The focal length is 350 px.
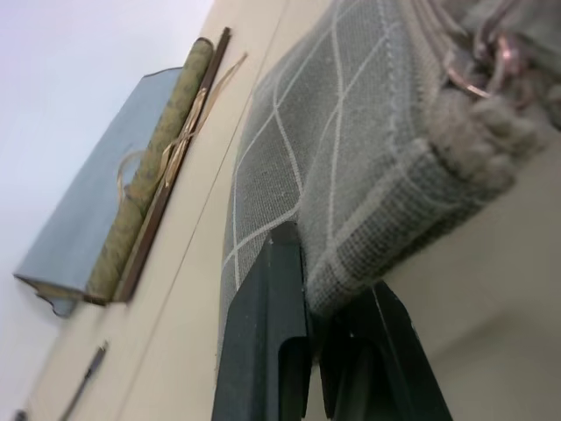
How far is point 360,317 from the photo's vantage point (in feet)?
0.20

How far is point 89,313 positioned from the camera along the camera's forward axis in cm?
37.8

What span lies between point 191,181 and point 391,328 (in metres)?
0.28

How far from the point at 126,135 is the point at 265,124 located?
1.333 ft

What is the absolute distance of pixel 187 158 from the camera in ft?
1.14

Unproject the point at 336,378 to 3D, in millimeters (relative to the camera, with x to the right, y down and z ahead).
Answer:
(11, 32, 66)

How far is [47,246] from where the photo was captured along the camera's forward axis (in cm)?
44.7

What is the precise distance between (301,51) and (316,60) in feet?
0.06

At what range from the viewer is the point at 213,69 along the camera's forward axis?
0.41 m

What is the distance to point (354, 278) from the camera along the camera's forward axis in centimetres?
6.0

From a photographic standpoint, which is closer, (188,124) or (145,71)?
(188,124)

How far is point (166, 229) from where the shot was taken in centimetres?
31.2

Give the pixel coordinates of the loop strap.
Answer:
[491, 132]

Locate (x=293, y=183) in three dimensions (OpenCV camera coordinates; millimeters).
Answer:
(4, -8, 108)

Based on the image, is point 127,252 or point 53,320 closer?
point 127,252

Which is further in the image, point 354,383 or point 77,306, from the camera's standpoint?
point 77,306

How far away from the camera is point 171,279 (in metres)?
0.27
